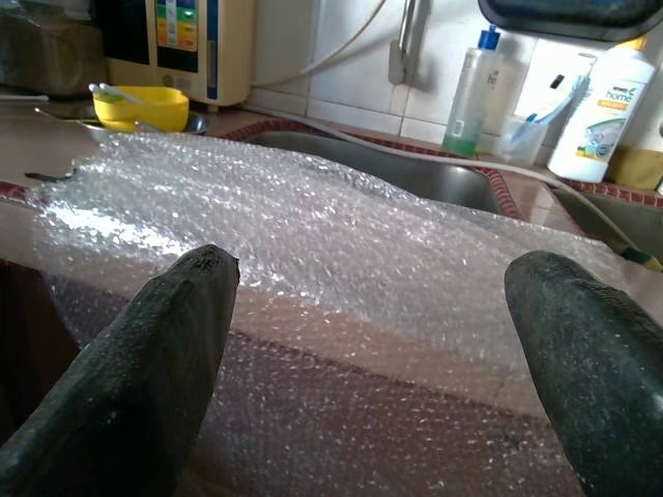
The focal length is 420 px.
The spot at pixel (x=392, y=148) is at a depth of 725 mm.
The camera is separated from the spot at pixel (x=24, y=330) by 467 mm.
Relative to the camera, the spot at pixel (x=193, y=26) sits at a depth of 652 mm.
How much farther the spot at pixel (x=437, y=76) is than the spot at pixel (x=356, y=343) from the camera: 459 mm.
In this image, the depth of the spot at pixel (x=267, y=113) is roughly 787 mm.
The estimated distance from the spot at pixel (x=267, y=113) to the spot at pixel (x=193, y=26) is 192 mm.
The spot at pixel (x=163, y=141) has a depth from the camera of 425 mm.
